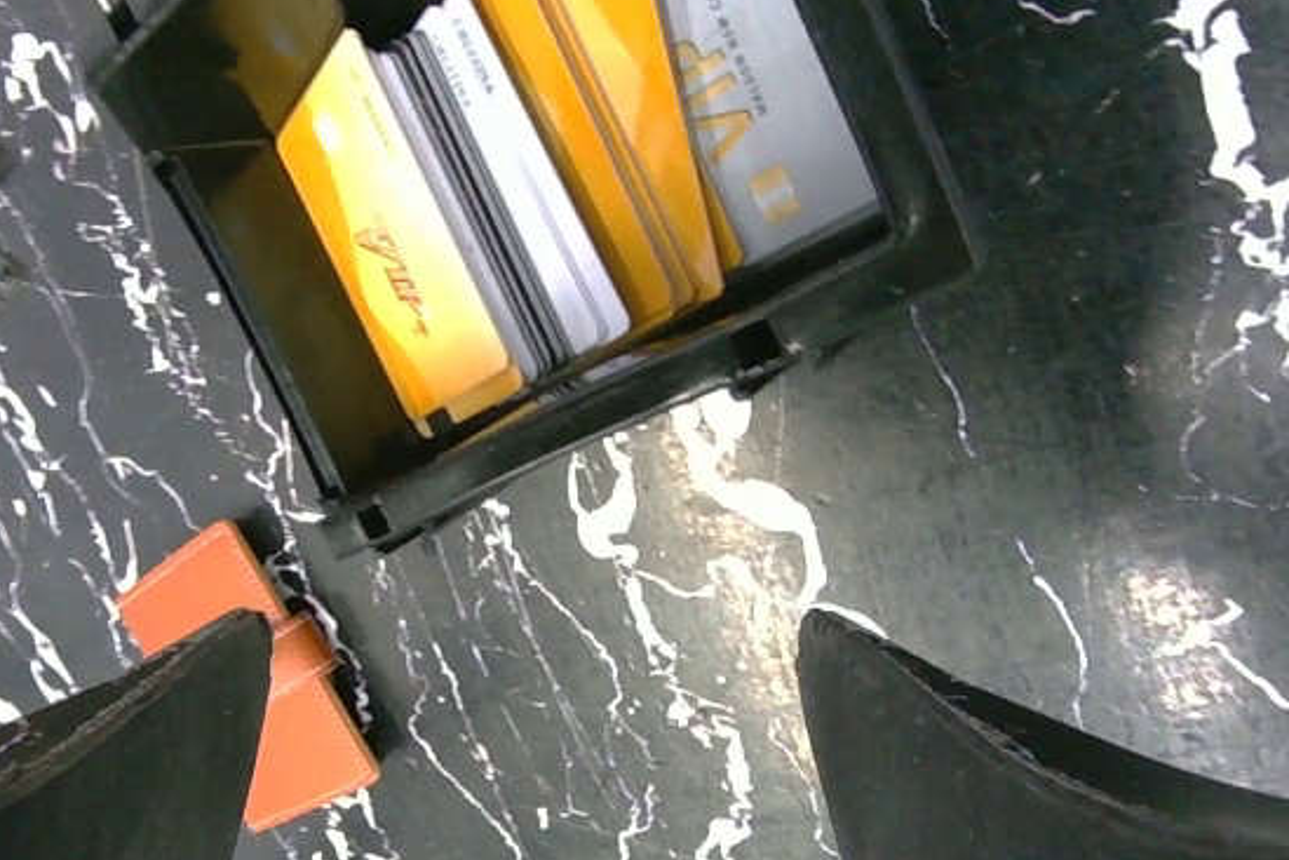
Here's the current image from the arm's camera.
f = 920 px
Query: how far away is the small black open-topped box from the camera in this shot
A rough figure will do.
Result: The small black open-topped box sits about 203 mm away.
Query: Estimate the actual length of the white credit card at x=555, y=238. A rough figure will do.
Result: Somewhere around 84 mm.
Query: Tell me the distance between the camera and the white credit card at x=555, y=238. A rough figure will do.
Result: Roughly 211 mm from the viewpoint.
